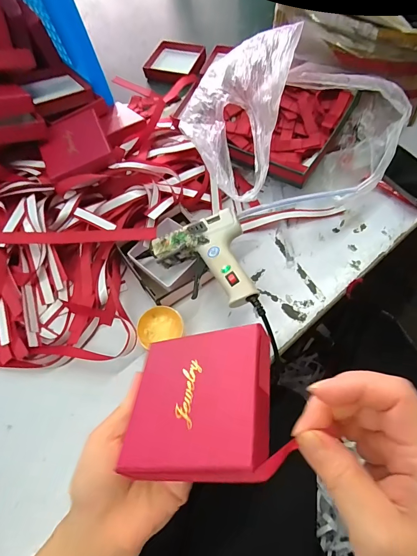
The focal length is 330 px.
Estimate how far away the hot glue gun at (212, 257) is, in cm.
38.1
